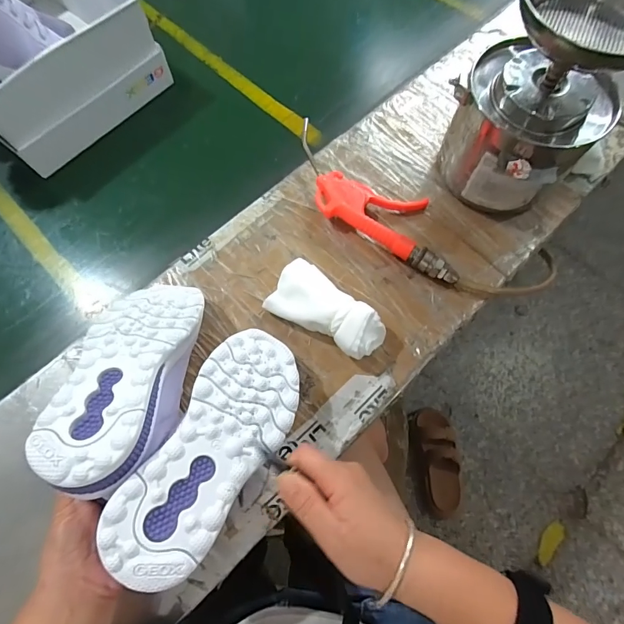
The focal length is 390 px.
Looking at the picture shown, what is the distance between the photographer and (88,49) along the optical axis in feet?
1.545

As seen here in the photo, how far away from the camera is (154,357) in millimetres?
318

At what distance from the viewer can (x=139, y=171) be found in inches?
20.47

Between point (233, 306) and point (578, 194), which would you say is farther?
point (578, 194)

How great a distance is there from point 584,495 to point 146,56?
134.2 centimetres

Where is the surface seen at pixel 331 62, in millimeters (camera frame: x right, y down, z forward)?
(32, -414, 650)

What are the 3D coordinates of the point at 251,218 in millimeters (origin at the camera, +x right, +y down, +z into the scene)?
(-70, -108, 454)

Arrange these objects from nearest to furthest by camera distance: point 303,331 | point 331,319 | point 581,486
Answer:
point 331,319 → point 303,331 → point 581,486

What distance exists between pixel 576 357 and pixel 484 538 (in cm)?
59.2

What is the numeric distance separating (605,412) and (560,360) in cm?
18.1

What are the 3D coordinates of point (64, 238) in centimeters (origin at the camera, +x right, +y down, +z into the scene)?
(-30.5, -9.1, 48.3)

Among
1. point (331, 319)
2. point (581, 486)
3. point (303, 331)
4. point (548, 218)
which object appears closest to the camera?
point (331, 319)

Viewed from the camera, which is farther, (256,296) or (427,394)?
(427,394)

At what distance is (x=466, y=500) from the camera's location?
1.016 meters

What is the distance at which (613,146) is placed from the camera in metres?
0.497

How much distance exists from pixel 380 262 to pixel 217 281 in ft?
0.587

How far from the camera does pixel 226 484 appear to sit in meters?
0.288

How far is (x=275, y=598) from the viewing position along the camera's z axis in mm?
391

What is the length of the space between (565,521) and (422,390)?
474 mm

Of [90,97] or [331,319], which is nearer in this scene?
[331,319]

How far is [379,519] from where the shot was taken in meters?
0.273

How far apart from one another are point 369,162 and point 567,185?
0.798 ft

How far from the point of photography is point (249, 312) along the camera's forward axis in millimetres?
413
